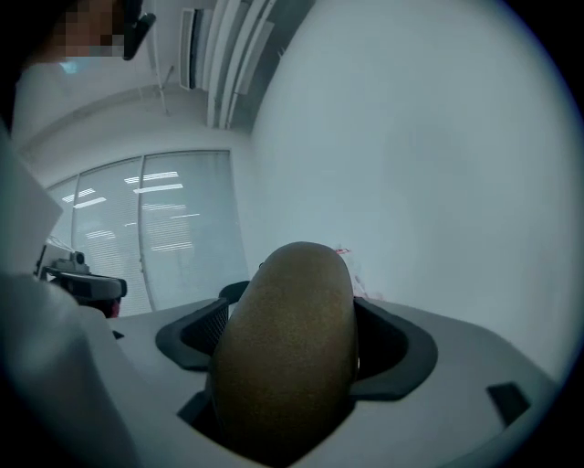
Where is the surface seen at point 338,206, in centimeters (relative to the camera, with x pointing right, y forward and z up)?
(20.5, 58.7, 11.4)

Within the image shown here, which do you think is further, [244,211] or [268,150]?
[244,211]

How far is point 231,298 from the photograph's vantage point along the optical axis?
3.935 feet

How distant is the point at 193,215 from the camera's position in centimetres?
129.1

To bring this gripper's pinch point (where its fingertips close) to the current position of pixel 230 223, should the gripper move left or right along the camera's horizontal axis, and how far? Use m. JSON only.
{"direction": "left", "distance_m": 0.676}

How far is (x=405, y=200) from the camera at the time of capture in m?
0.342

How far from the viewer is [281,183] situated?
1.027 m

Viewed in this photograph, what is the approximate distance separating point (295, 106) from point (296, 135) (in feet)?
0.717

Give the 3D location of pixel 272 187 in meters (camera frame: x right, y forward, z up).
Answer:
(-0.172, 1.185, 0.391)

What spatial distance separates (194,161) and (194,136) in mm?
392

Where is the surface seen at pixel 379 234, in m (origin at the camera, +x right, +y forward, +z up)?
(0.307, 0.438, -0.009)

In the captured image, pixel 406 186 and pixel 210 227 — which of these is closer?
pixel 406 186

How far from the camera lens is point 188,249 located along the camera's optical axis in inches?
47.98

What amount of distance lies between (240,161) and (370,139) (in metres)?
1.622

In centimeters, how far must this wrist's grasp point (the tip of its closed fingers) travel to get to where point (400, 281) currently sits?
47.4

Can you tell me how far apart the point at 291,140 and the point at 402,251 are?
888mm

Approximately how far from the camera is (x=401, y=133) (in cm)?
30.1

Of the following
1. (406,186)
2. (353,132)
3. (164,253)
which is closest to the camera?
(406,186)

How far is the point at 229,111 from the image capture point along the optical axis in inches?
51.46

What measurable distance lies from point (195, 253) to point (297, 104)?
155.6 cm

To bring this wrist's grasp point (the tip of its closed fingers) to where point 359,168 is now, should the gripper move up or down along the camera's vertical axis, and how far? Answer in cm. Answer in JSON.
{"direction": "up", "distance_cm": 29.1}

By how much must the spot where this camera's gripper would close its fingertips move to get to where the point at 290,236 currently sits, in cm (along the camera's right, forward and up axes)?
(-0.2, 89.6, 2.2)

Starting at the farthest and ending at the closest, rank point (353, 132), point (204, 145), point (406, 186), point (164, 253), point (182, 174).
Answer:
point (204, 145) > point (182, 174) > point (164, 253) > point (353, 132) > point (406, 186)

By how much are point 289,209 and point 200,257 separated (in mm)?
1061

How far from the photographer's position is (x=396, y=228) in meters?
0.382

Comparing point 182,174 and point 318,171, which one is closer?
point 318,171

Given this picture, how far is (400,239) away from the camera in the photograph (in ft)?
1.227
